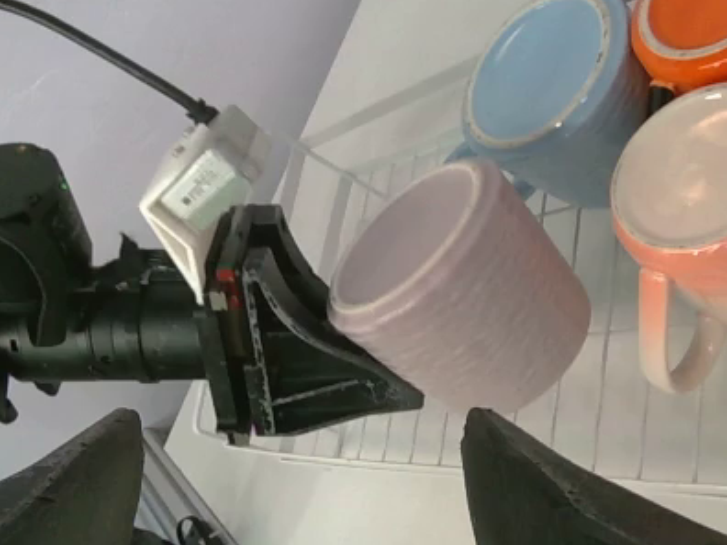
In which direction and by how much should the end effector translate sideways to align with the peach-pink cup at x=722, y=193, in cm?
Right 15.8 cm.
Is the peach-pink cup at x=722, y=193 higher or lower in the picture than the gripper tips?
Higher.
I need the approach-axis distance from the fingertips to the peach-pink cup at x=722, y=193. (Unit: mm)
About 130 mm.
